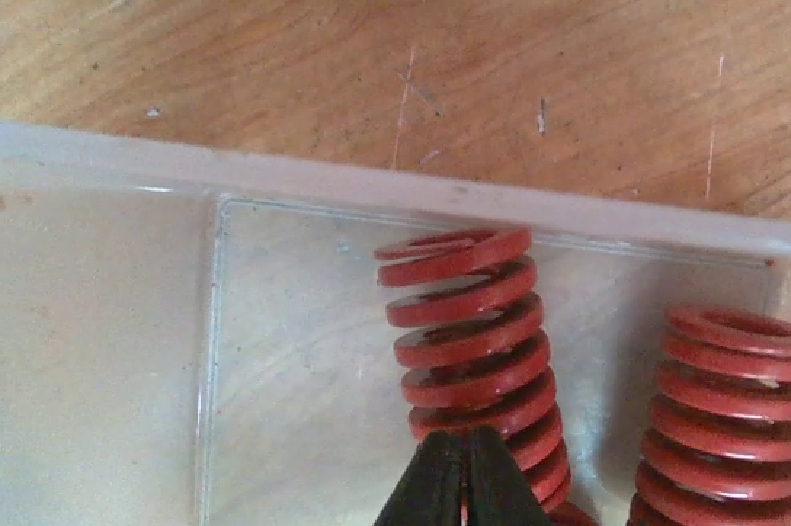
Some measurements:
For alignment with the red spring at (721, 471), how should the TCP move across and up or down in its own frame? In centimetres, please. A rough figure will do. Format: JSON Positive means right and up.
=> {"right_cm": 5, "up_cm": -1}
